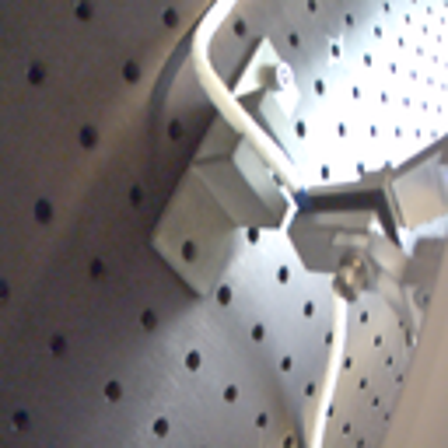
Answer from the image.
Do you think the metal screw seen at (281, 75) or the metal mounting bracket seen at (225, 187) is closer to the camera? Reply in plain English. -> When the metal screw seen at (281, 75) and the metal mounting bracket seen at (225, 187) are compared by distance to the camera, the closer is the metal mounting bracket.
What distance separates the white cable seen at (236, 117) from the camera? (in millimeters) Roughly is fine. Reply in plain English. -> The white cable seen at (236, 117) is at a depth of 126 mm.
